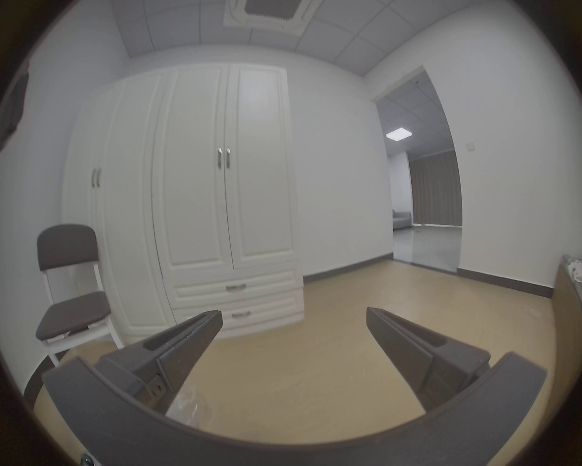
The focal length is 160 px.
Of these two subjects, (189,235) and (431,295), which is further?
(431,295)

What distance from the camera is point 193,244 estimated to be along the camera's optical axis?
2.399 feet

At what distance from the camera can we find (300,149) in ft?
4.668

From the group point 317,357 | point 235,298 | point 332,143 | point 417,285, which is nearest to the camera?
point 317,357

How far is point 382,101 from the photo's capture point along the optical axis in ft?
7.608

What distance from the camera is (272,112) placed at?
2.641ft

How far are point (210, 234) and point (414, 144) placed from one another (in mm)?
6112

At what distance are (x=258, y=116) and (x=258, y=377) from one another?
1.360 meters

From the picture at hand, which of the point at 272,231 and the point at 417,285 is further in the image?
the point at 417,285

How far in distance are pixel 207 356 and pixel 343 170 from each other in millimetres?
1959

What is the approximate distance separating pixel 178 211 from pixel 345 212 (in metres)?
1.536

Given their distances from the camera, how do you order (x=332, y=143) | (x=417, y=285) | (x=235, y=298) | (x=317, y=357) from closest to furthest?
(x=317, y=357), (x=235, y=298), (x=417, y=285), (x=332, y=143)

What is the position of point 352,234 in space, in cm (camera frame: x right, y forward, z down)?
(71.6, 173.3, 0.6)

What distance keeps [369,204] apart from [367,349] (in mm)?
1589

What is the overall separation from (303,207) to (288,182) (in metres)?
0.627

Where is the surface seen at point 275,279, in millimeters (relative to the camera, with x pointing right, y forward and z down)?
(-88, 888, 266)

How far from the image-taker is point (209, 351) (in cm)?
69.9

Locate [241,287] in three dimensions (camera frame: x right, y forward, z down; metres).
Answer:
(-0.271, 0.826, 0.299)

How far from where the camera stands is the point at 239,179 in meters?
0.784

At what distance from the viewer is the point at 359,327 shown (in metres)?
0.838

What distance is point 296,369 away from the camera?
0.600m

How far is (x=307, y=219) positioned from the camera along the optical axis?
1.513m

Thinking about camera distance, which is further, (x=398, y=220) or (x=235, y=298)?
(x=398, y=220)
